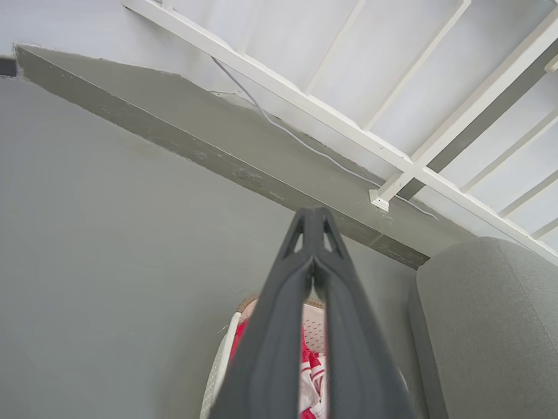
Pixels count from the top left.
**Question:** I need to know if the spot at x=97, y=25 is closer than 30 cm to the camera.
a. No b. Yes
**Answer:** a

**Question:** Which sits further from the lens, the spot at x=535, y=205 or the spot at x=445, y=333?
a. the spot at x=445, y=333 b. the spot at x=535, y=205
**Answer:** b

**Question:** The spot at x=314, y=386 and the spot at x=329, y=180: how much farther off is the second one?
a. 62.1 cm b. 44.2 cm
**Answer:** b

